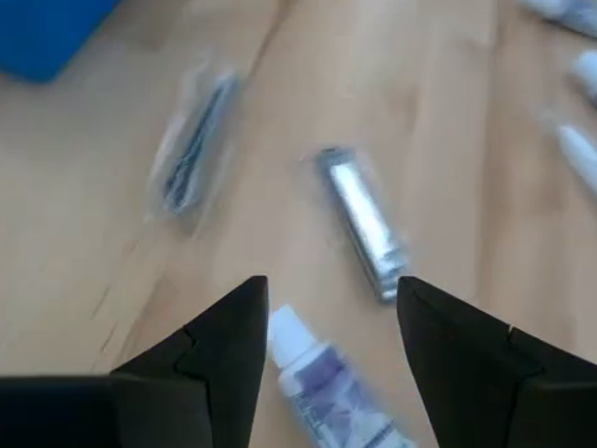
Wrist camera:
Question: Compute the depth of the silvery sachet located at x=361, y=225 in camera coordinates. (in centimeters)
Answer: 18.4 cm.

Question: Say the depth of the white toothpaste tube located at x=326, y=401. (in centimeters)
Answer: 14.0 cm.

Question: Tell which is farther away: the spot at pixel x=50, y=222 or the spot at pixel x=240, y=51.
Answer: The spot at pixel x=240, y=51.

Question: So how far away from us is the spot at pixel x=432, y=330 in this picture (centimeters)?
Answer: 8.4 cm.

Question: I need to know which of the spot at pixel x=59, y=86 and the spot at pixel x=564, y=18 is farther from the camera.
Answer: The spot at pixel x=564, y=18.

